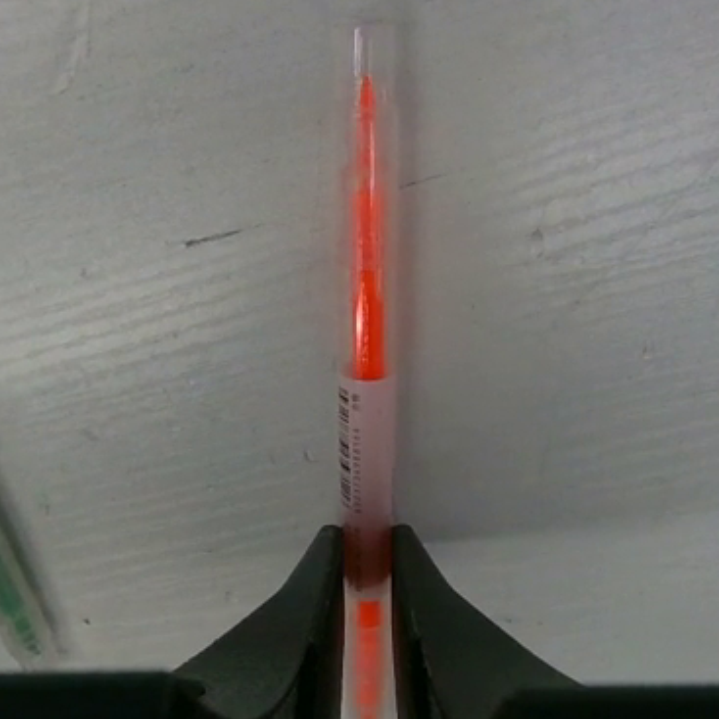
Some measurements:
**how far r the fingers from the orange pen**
roughly 31 mm

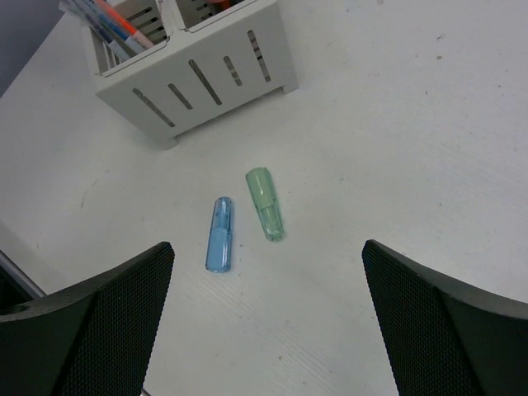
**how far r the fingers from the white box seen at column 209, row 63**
roughly 232 mm

